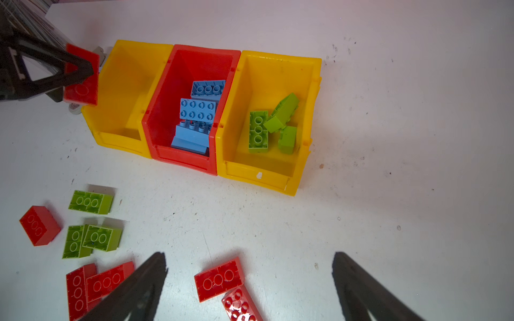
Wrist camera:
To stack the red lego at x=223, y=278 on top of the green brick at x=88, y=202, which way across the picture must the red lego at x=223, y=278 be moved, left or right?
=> left
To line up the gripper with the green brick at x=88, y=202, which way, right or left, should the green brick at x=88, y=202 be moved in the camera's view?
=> right
